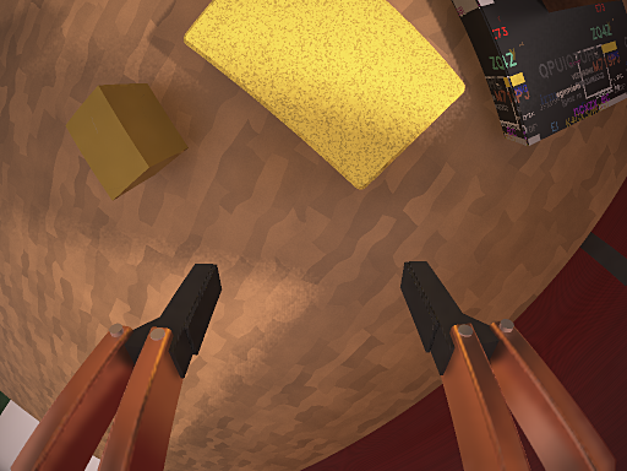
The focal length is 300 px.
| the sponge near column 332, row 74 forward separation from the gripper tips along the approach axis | 2.9 cm |
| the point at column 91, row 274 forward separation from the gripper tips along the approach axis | 6.9 cm |
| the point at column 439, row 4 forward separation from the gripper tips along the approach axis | 6.3 cm |
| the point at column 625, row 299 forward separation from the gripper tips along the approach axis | 2.8 cm |
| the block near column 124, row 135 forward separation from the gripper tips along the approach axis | 2.2 cm |
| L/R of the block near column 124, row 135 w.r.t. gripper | left |
